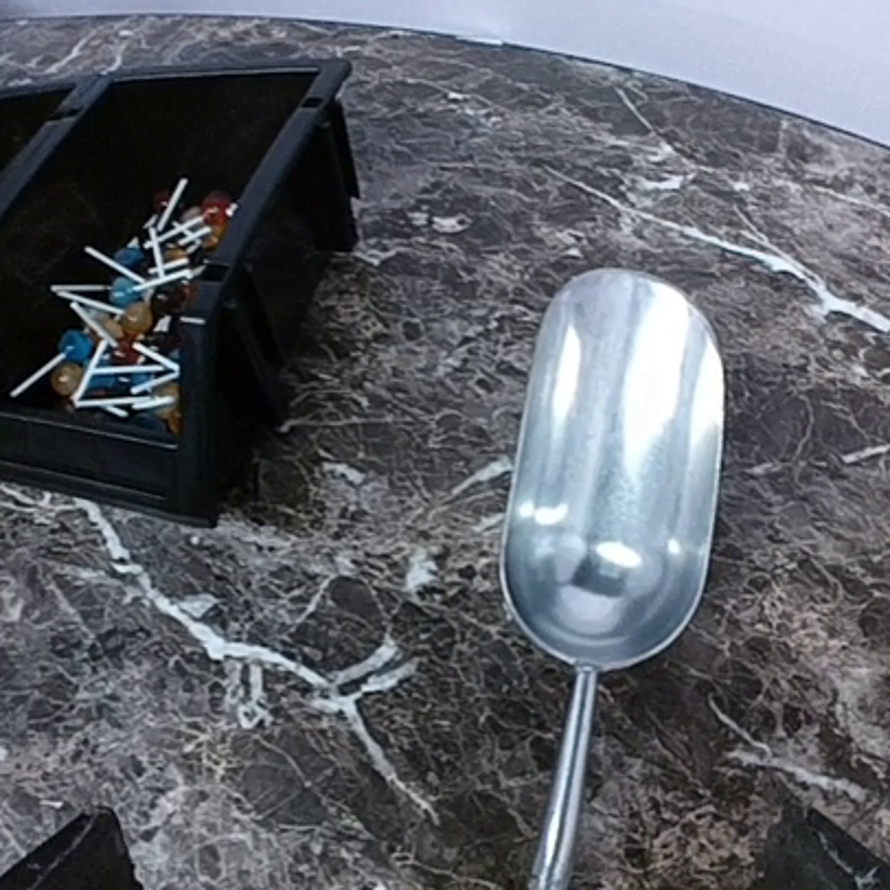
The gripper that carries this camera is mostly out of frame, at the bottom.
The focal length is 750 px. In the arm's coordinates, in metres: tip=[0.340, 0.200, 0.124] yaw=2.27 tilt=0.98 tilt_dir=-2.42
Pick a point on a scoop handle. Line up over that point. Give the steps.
Scoop handle: at (549, 882)
Going straight down, the gripper lands at: (465, 873)
Offset right in the picture: about 0.023 m
Offset up in the picture: about -0.004 m
Picture right, in the arm's axes = (cos(yaw), sin(yaw)) = (cos(2.27), sin(2.27)) = (-0.644, 0.765)
Picture up, in the arm's axes = (-sin(yaw), cos(yaw)) = (-0.765, -0.644)
Move = offset right * picture right + offset up * picture up = 0.023 * (-0.644, 0.765) + (-0.004) * (-0.765, -0.644) = (-0.012, 0.020) m
Goal = tip + move = (0.340, 0.200) + (-0.012, 0.020) = (0.328, 0.220) m
Length of the move = sqrt((-0.012)^2 + 0.020^2) = 0.023 m
Lined up to begin with (within 0.02 m)? 0.023 >= 0.02, so no
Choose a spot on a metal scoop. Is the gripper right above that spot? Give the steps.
Metal scoop: at (612, 500)
Going straight down, the gripper lands at: (465, 873)
Offset right in the picture: about 0.043 m
Offset up in the picture: about 0.095 m
Picture right, in the arm's axes = (cos(yaw), sin(yaw)) = (cos(2.27), sin(2.27)) = (-0.644, 0.765)
Picture up, in the arm's axes = (-sin(yaw), cos(yaw)) = (-0.765, -0.644)
Move = offset right * picture right + offset up * picture up = 0.043 * (-0.644, 0.765) + 0.095 * (-0.765, -0.644) = (-0.100, -0.028) m
Goal = tip + move = (0.340, 0.200) + (-0.100, -0.028) = (0.240, 0.172) m
Length of the move = sqrt((-0.100)^2 + (-0.028)^2) = 0.104 m
Lined up (within 0.02 m)? 0.104 >= 0.02, so no
